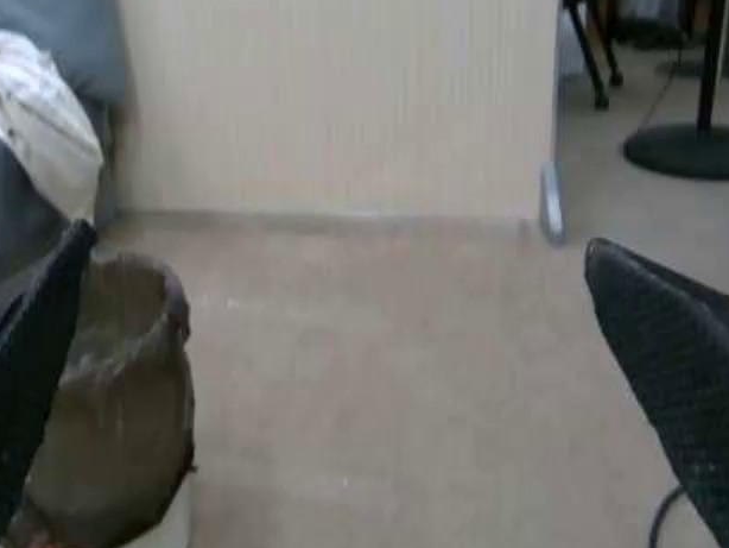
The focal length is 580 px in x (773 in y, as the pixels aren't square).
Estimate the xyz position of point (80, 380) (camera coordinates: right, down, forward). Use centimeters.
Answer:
(-25.8, 7.3, 50.0)

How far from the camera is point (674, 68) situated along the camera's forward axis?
2916 millimetres

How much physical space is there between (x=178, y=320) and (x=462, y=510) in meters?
0.39

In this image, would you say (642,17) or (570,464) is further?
(642,17)

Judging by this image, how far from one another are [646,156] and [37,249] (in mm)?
1657

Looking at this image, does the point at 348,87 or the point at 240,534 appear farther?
the point at 348,87

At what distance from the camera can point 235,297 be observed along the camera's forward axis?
120.6cm

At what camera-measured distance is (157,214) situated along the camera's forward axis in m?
1.62

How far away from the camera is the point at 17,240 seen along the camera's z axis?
1.19 m

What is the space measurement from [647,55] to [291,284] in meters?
2.75

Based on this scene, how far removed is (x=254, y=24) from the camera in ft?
4.72

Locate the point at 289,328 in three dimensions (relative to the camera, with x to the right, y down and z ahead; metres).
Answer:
(-0.145, 0.077, 1.096)

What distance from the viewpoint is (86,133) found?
4.318 feet

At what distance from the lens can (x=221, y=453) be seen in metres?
0.82

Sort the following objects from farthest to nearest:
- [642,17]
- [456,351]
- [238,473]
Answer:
[642,17], [456,351], [238,473]

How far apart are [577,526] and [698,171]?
1234 mm

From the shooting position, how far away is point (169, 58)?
1.49m
